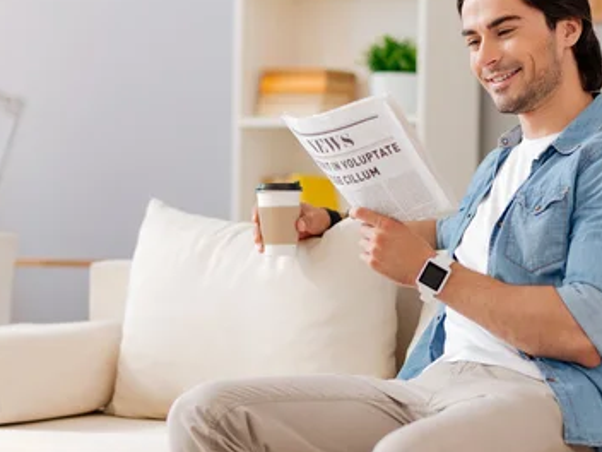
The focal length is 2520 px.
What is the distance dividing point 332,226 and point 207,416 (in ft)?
3.18

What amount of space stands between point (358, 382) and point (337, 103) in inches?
110

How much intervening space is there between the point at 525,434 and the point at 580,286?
24 centimetres

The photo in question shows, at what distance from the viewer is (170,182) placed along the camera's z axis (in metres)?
7.63

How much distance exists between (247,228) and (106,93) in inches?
117

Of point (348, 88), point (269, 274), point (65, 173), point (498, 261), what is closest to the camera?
point (498, 261)

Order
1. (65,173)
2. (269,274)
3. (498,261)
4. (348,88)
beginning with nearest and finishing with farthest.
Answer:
(498,261) < (269,274) < (348,88) < (65,173)

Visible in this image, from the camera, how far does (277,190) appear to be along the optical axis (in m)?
4.45

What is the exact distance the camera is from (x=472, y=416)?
3.54m

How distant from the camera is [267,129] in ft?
22.4

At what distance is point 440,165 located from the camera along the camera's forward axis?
20.9ft

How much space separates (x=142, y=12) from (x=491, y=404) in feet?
14.0

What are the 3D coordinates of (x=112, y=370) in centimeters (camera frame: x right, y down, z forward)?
(-37, 28, 496)

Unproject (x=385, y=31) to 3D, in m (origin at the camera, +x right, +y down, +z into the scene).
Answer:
(0.23, -0.53, 6.88)

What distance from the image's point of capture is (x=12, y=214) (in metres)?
8.05

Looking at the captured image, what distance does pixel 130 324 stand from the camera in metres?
4.90

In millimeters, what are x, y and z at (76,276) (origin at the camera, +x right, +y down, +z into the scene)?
(-704, 158, 7866)

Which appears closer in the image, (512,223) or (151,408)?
(512,223)

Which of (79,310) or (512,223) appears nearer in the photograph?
(512,223)

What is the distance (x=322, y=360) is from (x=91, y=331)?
581mm

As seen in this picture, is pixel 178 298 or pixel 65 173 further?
pixel 65 173

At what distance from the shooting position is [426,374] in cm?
404

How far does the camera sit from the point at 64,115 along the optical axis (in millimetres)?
7918
